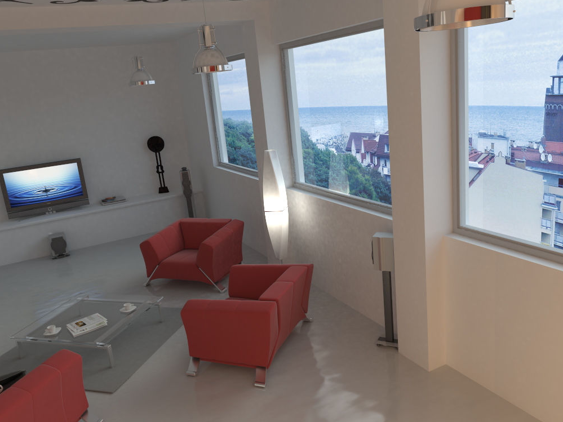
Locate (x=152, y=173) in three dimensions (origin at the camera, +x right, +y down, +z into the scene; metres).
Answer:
(-2.59, -0.76, 10.02)

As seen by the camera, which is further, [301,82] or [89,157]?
[89,157]

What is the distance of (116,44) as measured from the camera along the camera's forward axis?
9151 millimetres

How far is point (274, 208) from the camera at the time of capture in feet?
19.8

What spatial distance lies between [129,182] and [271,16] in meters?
5.13

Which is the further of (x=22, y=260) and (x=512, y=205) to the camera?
(x=22, y=260)

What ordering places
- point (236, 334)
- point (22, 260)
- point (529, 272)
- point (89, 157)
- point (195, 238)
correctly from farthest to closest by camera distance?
point (89, 157) → point (22, 260) → point (195, 238) → point (236, 334) → point (529, 272)

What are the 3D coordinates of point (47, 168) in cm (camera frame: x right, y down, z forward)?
(-417, -76, 891)

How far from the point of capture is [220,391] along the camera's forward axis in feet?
14.3

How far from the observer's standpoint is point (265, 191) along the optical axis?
602 centimetres

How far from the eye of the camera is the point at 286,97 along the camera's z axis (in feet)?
20.6

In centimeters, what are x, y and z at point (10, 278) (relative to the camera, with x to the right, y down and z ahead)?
(-424, 106, 784)

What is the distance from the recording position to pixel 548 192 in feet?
11.0

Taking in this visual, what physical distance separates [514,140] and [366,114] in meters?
1.71

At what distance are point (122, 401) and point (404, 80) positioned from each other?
3.60 meters

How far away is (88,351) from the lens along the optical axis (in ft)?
17.3

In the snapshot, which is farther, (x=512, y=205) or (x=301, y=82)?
(x=301, y=82)

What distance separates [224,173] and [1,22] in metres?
4.28

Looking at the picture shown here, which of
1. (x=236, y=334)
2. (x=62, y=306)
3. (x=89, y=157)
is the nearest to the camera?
(x=236, y=334)

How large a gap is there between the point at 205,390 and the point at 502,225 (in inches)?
111

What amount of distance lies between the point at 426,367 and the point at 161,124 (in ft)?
24.1

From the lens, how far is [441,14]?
1.87m

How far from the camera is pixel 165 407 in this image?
423cm
